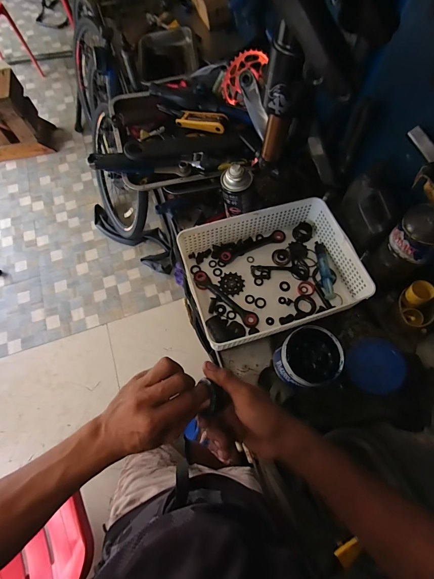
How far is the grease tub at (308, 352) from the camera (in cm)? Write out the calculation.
Edges: (272, 357), (344, 357)
Real span ~ 13.5 cm
Apparent span = 344 - 272 = 72 px
Focal length ~ 290 px
Distance = focal length * real span / apparent span = 290 * 13.5 / 72 = 54.4 cm
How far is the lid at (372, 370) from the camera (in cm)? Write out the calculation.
Edges: (344, 367), (407, 367)
Real span ~ 12.1 cm
Apparent span = 407 - 344 = 63 px
Distance = focal length * real span / apparent span = 290 * 12.1 / 63 = 55.7 cm
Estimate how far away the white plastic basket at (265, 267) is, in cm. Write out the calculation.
Edges: (192, 298), (352, 244)
Real span ~ 34.8 cm
Apparent span = sqrt((352 - 192)**2 + (298 - 244)**2) = 169 px
Distance = focal length * real span / apparent span = 290 * 34.8 / 169 = 59.7 cm
